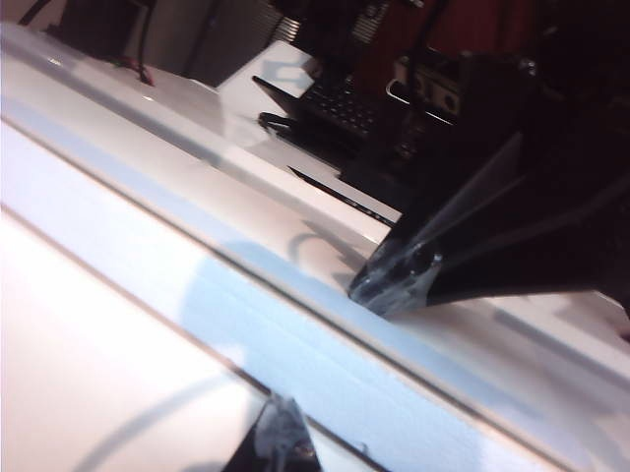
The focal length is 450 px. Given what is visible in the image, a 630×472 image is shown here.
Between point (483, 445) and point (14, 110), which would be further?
point (14, 110)

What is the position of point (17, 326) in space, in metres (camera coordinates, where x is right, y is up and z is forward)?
(-0.076, -0.023, 0.113)

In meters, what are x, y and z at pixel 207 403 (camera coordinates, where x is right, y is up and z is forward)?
(-0.026, -0.039, 0.104)

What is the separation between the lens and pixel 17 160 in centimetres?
12.7

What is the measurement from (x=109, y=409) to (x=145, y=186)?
0.057 metres

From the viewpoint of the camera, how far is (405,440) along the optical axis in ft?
0.314

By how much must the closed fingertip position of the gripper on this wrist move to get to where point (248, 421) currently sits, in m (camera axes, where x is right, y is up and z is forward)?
(-0.008, -0.006, 0.007)

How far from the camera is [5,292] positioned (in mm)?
116

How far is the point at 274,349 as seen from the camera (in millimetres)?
104

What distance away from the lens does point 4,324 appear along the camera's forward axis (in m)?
0.113

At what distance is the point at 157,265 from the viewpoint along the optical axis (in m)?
0.114

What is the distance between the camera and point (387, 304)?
0.108 m

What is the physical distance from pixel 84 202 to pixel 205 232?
3.6 cm

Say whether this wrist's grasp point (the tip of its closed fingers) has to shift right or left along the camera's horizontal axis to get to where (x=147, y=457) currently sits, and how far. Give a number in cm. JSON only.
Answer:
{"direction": "left", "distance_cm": 3.0}

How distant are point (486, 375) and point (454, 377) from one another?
0.42 inches

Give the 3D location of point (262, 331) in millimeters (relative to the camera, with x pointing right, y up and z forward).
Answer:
(-14, -23, 106)

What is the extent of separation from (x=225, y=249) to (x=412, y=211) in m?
0.048

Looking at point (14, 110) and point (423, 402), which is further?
point (14, 110)

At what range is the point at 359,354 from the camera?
10.2 cm

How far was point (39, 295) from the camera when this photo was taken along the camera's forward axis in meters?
0.116

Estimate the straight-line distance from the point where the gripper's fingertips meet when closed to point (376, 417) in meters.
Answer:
0.021

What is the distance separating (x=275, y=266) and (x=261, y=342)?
1.9cm
